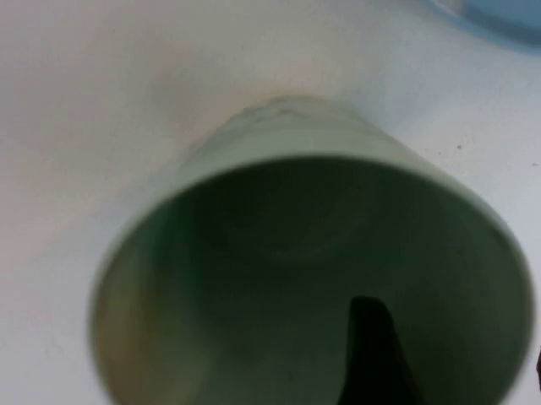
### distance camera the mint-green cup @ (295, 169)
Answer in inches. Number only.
7.3

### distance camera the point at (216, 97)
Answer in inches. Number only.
7.1

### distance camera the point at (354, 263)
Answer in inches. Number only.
7.4

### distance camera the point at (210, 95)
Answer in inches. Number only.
7.1

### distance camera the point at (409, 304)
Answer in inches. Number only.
6.5

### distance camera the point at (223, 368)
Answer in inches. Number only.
6.3

